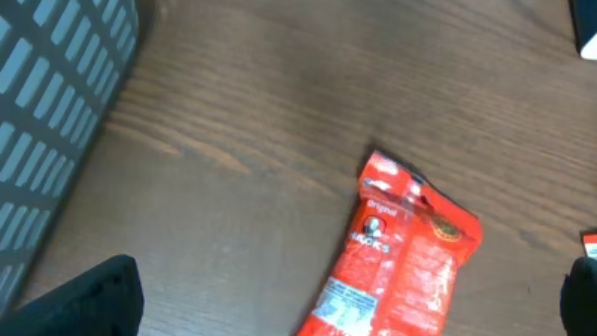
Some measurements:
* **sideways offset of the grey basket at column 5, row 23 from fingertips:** 14.4 cm left
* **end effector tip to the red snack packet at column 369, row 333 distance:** 29.5 cm
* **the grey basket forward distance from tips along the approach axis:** 12.6 cm
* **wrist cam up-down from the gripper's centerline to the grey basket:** 1.7 cm up
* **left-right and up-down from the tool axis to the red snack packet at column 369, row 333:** 1.6 cm right; 23.4 cm down
